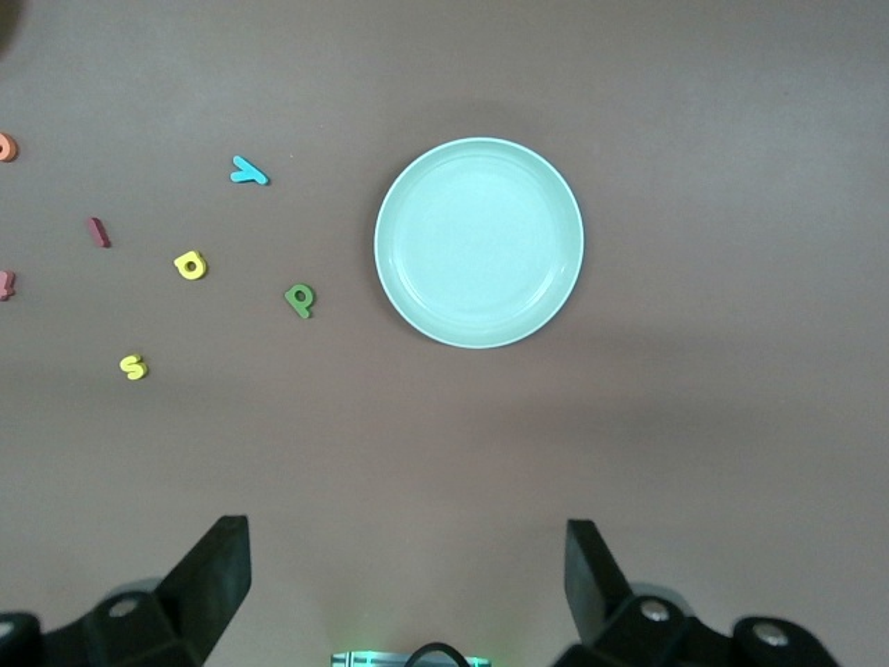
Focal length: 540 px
[INFO] fingertip plane to the blue plate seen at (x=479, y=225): 15 inches.
[INFO] the blue plate left-right offset from the fingertips: Right 2 inches.
[INFO] in-hand camera vertical offset from the tool axis to the blue plate: Up 5 inches.
